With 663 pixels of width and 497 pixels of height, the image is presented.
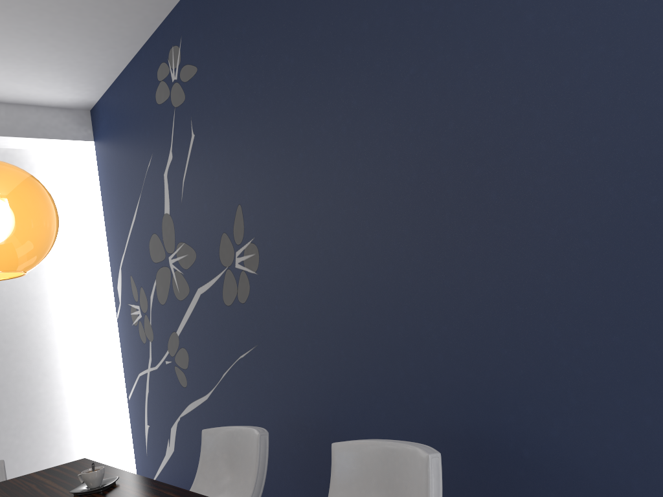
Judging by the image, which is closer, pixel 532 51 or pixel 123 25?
pixel 532 51

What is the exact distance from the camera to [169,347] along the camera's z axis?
432cm

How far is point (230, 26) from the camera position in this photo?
3.37 m

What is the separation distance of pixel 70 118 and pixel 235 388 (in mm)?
3192

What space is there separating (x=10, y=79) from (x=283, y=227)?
116 inches

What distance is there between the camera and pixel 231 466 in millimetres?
2822

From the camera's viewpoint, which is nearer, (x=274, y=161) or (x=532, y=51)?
(x=532, y=51)

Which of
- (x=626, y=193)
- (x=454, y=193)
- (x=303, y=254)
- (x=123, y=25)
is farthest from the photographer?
(x=123, y=25)

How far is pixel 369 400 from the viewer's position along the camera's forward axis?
2645 millimetres

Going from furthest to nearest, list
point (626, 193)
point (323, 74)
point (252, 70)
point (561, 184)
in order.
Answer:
point (252, 70)
point (323, 74)
point (561, 184)
point (626, 193)

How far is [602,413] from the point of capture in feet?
5.94

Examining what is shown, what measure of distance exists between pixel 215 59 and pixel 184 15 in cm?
55

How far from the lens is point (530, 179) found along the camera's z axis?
6.41 feet

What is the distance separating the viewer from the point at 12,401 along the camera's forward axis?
4799mm

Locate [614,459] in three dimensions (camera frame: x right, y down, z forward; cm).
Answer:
(88, 66, 179)

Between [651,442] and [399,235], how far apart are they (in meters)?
1.17

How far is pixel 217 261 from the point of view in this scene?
3.66 m

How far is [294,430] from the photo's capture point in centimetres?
312

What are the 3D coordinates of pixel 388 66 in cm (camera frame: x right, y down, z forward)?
(24, -77, 242)

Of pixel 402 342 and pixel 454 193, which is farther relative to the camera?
pixel 402 342

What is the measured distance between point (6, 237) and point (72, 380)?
13.8ft

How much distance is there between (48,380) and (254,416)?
8.35 feet

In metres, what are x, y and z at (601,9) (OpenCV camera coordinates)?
(0.82, -0.72, 1.74)
